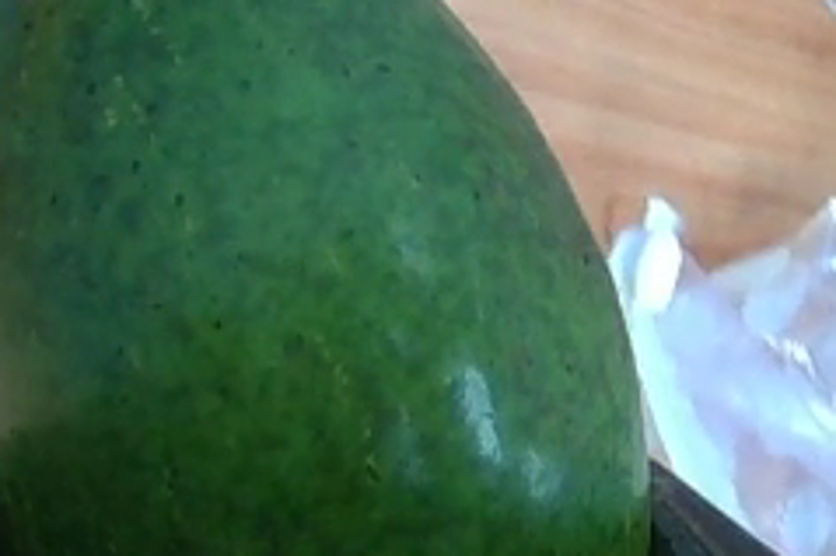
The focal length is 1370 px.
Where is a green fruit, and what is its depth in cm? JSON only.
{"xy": [299, 382], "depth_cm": 9.8}
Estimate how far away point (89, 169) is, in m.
0.104
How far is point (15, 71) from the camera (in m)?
0.112
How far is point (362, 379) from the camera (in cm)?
9.8
